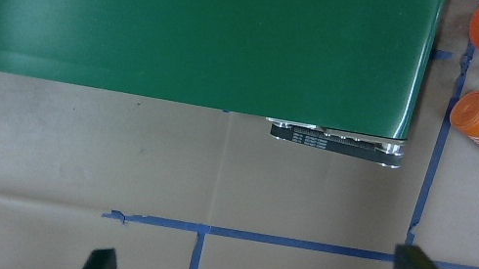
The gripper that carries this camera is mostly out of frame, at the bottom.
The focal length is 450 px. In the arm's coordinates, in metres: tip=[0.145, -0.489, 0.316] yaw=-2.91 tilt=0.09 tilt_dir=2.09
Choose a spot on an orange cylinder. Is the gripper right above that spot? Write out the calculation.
Orange cylinder: pixel (478, 116)
Going straight down, the gripper lands at: (226, 108)
Offset right in the image ≈ 0.255 m
Offset up in the image ≈ -0.022 m
Image right, in the arm's axes = (cos(yaw), sin(yaw)) = (cos(-2.91), sin(-2.91)) = (-0.973, -0.230)
Image up, in the arm's axes = (-sin(yaw), cos(yaw)) = (0.230, -0.973)
Move = offset right * image right + offset up * image up = 0.255 * (-0.973, -0.230) + (-0.022) * (0.230, -0.973) = (-0.253, -0.037) m
Goal = tip + move = (0.145, -0.489) + (-0.253, -0.037) = (-0.108, -0.526) m
Length of the move = sqrt((-0.253)^2 + (-0.037)^2) = 0.256 m
Lined up (within 0.02 m)? 0.256 >= 0.02, so no
